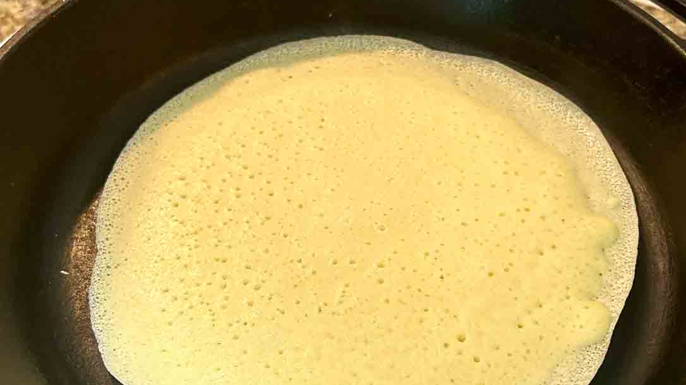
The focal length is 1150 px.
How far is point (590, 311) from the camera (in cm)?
45.1
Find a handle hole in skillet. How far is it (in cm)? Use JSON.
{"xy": [649, 7], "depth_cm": 55.8}
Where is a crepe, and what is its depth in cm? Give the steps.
Position in the image: (365, 263)
Endpoints: (94, 271), (636, 251)
Span in the image = sqrt((636 - 94)^2 + (271 - 251)^2) = 542 px
True span ≈ 21.8 cm
Distance from the camera = focal length * true span / span in the image = 1150 * 21.8 / 542 = 46.3 cm
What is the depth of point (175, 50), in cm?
52.6
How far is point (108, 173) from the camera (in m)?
0.49
